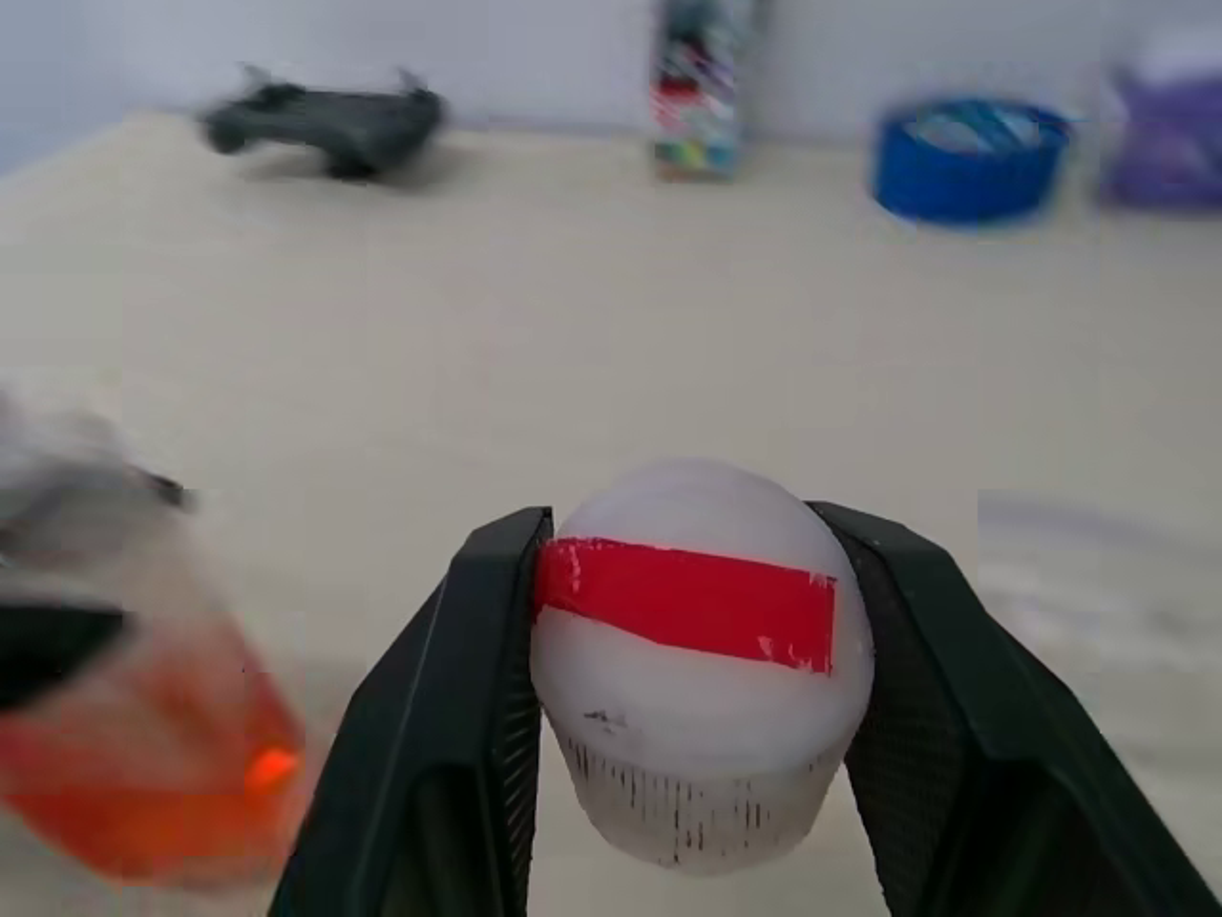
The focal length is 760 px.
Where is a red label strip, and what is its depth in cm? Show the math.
Location: (728, 606)
Edge pixels: (537, 572), (834, 625)
Span in the image = √((834 − 537)² + (625 − 572)²) = 302 px
True span ≈ 2.9 cm
Distance from the camera = focal length × true span ÷ span in the image = 760 × 2.9 ÷ 302 = 7.3 cm
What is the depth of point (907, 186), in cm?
49.2
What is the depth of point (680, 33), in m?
0.53
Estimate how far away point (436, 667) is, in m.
0.06
